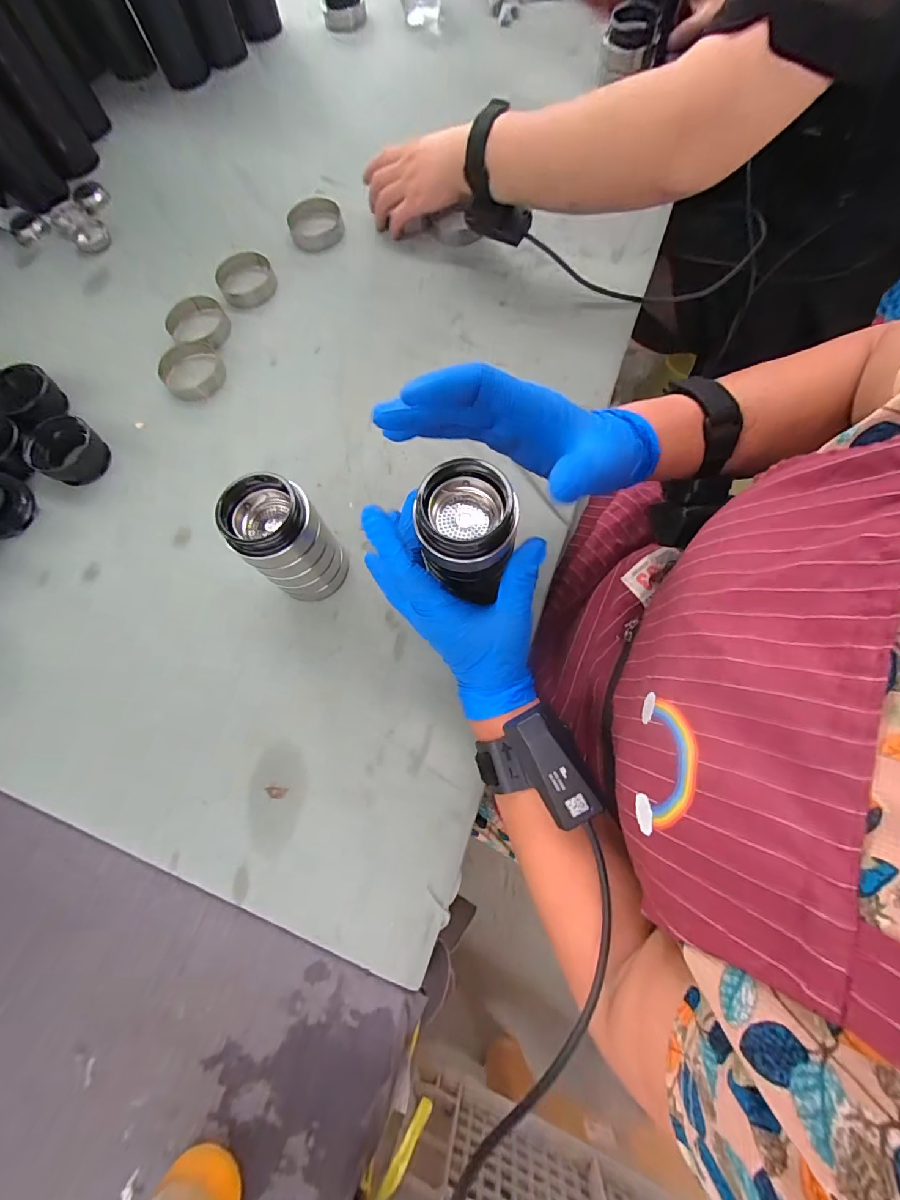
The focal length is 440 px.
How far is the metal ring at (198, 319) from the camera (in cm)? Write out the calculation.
Edges: (165, 322), (230, 323)
Real size: about 7.4 cm
Size in the image = sqrt((230 - 165)^2 + (323 - 322)^2) = 65 px
Distance = focal length * real size / size in the image = 440 * 7.4 / 65 = 50.1 cm
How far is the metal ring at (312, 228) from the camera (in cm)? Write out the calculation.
Edges: (287, 225), (344, 225)
Real size: about 7.1 cm
Size in the image = 344 - 287 = 57 px
Distance = focal length * real size / size in the image = 440 * 7.1 / 57 = 54.8 cm
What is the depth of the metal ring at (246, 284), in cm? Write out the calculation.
Edges: (215, 281), (277, 281)
Real size: about 7.2 cm
Size in the image = 277 - 215 = 62 px
Distance = focal length * real size / size in the image = 440 * 7.2 / 62 = 51.1 cm
